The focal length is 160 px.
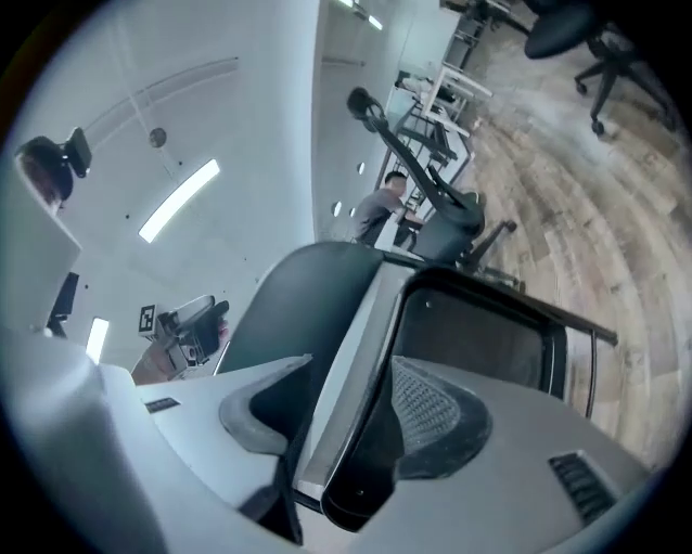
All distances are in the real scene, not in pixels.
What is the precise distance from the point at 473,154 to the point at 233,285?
550.2cm

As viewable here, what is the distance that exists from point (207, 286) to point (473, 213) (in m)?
4.43

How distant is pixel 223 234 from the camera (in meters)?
2.95

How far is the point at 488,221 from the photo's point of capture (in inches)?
38.07

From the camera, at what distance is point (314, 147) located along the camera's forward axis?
2.22 metres

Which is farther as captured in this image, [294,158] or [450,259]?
[294,158]

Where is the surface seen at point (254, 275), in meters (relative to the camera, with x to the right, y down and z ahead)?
(-2.727, -0.031, 4.522)

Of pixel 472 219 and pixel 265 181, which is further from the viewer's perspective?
pixel 265 181

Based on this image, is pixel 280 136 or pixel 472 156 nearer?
pixel 472 156

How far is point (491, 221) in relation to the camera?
0.93 m

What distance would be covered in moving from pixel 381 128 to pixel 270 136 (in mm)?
2882

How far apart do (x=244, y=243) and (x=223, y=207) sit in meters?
1.21

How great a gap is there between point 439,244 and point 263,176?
361.2cm

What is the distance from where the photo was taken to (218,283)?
334.0 cm

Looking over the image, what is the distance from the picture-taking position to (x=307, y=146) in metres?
2.16

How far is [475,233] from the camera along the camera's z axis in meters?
0.63

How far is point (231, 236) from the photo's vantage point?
3.19 metres

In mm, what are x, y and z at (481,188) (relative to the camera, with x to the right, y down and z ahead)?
(1260, -835, 1153)

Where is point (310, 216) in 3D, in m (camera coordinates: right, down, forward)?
(-0.812, -1.395, 3.591)

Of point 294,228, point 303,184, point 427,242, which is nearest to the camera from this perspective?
point 427,242

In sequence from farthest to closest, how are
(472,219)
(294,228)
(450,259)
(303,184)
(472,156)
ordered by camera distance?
(294,228), (303,184), (472,156), (450,259), (472,219)

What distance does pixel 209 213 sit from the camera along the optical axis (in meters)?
2.37

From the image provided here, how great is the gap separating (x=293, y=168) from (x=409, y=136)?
6.725 ft
